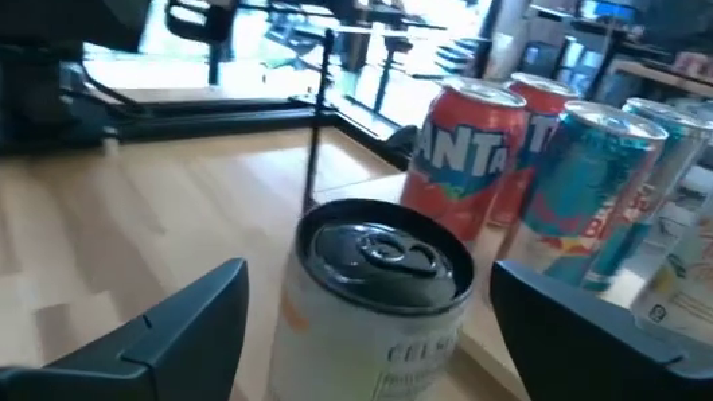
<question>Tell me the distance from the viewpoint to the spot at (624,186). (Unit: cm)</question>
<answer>I'd say 22.9 cm.</answer>
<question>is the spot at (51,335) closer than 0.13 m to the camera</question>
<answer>No</answer>
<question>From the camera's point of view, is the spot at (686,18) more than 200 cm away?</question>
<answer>Yes</answer>
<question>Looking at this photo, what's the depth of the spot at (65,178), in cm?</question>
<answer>Roughly 39.1 cm.</answer>
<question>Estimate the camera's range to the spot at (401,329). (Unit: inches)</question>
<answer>The depth is 4.2 in.</answer>
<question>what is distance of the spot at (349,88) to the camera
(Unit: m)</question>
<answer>3.840 m or so.</answer>
